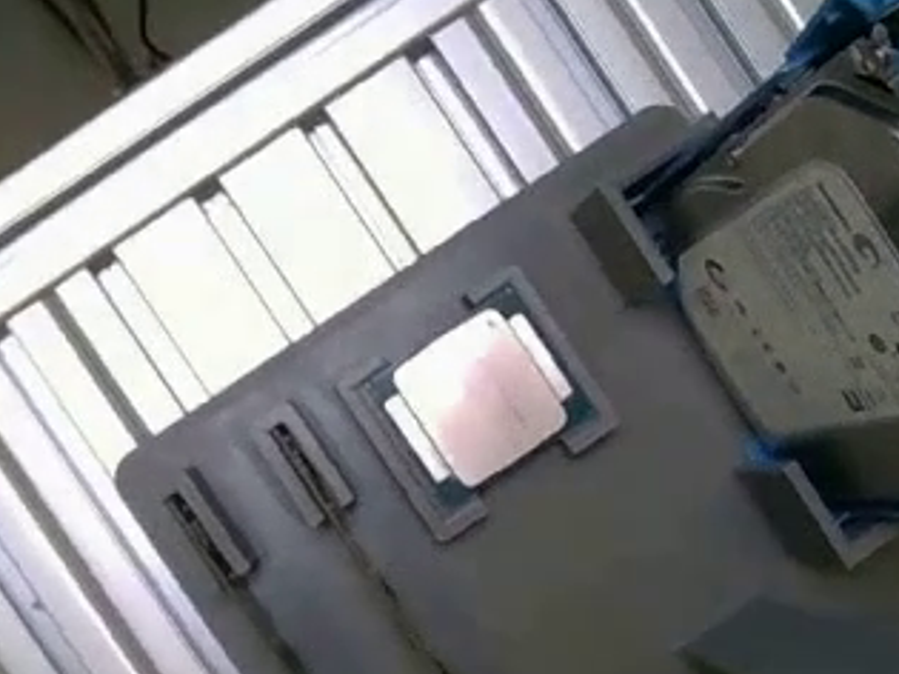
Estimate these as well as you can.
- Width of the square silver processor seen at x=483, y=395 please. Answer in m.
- Roughly 0.048 m.
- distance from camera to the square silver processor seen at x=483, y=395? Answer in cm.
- 33.0 cm from the camera.
